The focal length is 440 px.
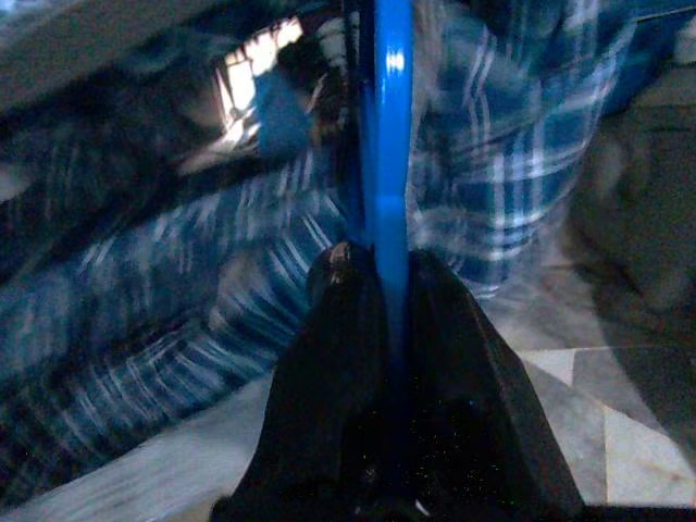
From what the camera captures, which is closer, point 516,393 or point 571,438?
point 516,393

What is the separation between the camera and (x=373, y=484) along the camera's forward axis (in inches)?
2.52

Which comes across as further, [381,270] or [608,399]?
[608,399]

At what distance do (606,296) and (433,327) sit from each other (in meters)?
1.157

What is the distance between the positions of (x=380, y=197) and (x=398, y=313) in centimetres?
2.2

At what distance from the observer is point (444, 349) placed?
0.067 meters

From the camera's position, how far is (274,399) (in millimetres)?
64

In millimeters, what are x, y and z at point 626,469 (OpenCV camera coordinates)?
(497, 383, 779)

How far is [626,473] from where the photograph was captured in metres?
0.775

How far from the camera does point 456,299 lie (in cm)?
7.5

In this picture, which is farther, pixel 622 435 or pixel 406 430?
pixel 622 435

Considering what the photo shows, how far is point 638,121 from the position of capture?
0.851m

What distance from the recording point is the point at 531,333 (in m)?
1.036

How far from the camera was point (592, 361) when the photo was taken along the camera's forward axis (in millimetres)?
940

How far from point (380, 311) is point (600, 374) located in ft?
3.342

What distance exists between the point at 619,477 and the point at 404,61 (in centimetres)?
94.1

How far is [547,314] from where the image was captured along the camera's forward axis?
1.062 meters

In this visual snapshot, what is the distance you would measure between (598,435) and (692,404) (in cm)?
18.5

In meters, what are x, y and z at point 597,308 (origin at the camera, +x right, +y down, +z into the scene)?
(0.590, 0.128, 1.034)

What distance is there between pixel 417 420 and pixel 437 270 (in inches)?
1.07

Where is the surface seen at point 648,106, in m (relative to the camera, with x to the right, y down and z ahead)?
(0.569, -0.279, 0.828)
